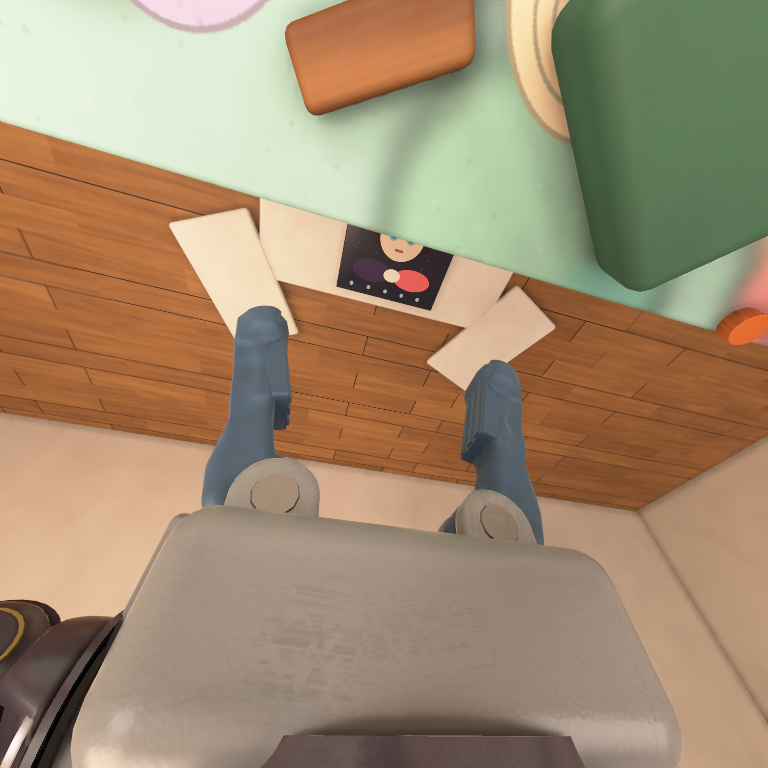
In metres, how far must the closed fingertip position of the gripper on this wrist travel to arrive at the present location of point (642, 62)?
0.243

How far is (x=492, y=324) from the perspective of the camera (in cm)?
120.9

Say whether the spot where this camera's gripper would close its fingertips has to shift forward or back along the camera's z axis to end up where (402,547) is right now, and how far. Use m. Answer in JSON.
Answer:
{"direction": "back", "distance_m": 0.076}

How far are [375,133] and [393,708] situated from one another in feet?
1.127

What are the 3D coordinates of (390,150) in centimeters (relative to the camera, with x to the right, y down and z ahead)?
(0.6, -20.7, 27.5)

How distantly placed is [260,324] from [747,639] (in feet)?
9.180

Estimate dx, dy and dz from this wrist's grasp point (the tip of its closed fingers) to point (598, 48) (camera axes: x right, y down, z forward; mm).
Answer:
(128, -189, 62)

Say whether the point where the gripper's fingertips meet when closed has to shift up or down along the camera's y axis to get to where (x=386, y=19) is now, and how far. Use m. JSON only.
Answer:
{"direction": "up", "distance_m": 0.232}

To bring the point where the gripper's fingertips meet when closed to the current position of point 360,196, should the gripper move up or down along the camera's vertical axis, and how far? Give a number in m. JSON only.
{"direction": "up", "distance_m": 0.170}

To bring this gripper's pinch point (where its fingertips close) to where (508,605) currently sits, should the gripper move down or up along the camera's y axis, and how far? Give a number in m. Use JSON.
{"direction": "down", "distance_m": 0.043}

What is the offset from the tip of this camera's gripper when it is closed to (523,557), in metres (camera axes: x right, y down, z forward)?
(0.023, 0.039, -0.072)

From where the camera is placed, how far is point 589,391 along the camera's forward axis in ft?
4.852

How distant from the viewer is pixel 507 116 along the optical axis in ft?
0.853

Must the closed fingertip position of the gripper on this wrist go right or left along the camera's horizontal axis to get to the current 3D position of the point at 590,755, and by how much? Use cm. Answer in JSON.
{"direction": "right", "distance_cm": 2.4}

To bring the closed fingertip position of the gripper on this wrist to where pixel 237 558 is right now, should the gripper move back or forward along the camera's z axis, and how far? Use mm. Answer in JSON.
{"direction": "back", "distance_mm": 83}

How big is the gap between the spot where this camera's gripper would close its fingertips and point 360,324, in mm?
1144

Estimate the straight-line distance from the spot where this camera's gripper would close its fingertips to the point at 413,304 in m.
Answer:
1.072

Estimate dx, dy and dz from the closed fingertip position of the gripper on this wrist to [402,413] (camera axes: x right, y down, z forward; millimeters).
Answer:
(94, 162, 1463)

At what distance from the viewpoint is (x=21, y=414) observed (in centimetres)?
160.1

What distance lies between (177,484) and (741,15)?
1.997 meters
